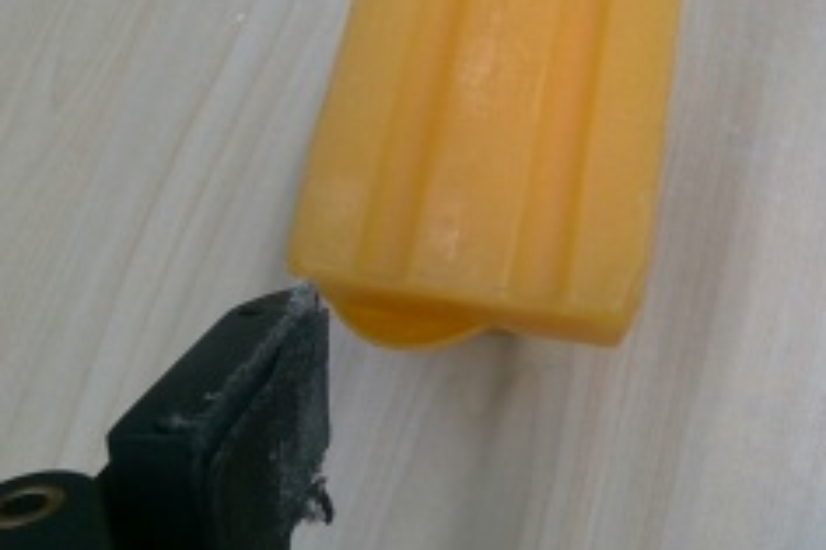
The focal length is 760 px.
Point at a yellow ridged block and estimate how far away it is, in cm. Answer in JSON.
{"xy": [477, 204], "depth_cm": 15.0}
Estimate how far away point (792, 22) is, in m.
0.252
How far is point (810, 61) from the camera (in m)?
0.248
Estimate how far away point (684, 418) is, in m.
0.220
